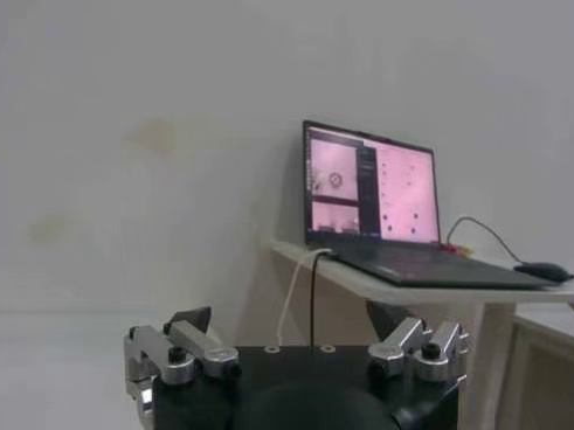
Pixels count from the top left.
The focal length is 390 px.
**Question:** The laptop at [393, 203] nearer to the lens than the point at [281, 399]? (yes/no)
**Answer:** no

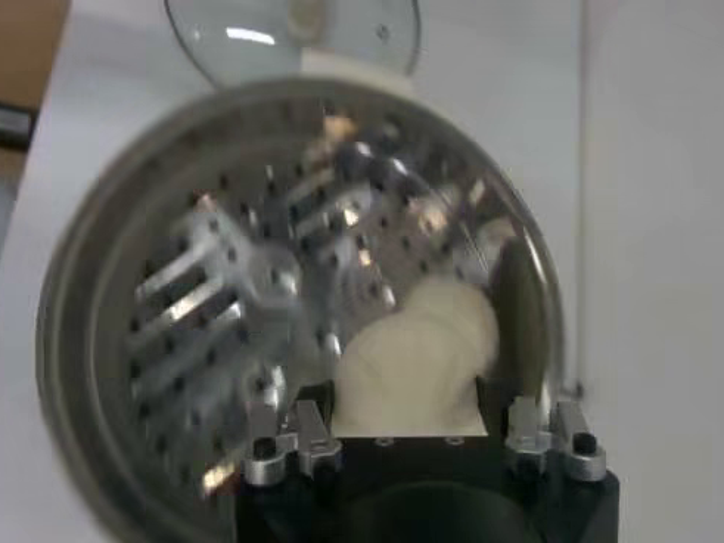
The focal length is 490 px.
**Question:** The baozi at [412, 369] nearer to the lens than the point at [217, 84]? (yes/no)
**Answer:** yes

